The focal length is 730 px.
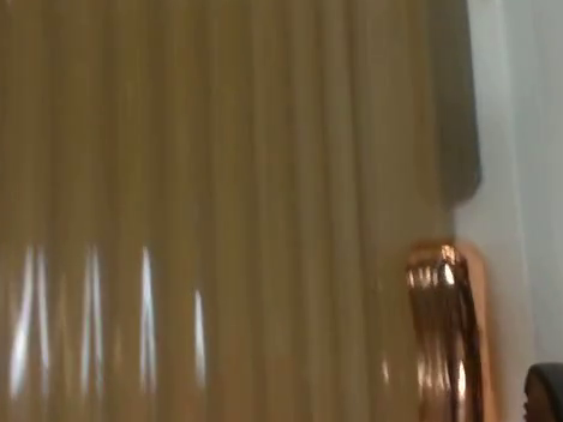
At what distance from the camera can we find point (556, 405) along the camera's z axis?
0.327ft

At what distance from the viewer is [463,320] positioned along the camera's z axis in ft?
0.450

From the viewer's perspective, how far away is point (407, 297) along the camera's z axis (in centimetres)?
14.0

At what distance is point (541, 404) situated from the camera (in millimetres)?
106

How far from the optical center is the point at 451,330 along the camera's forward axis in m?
0.137

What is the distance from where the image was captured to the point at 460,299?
138 millimetres

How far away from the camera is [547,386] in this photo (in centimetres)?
10.6
